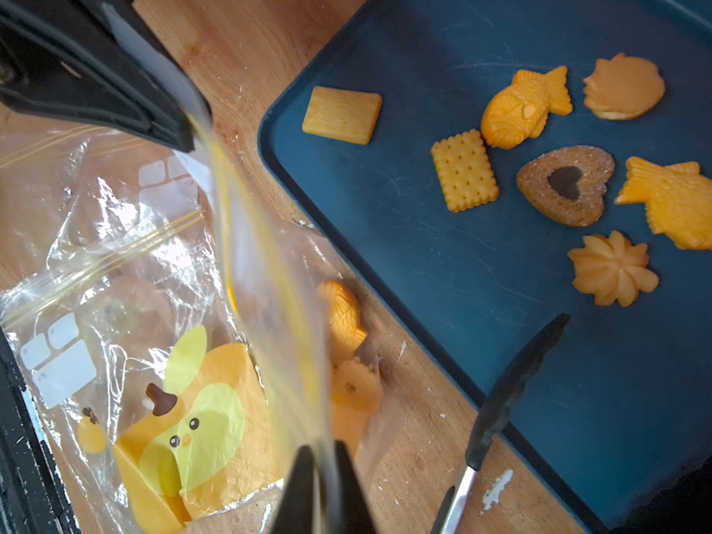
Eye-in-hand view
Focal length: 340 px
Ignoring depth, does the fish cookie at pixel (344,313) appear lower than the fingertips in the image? no
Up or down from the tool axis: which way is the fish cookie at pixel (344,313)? down
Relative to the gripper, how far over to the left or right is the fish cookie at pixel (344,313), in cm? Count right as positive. +1.3
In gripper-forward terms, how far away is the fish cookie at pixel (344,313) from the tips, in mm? 139
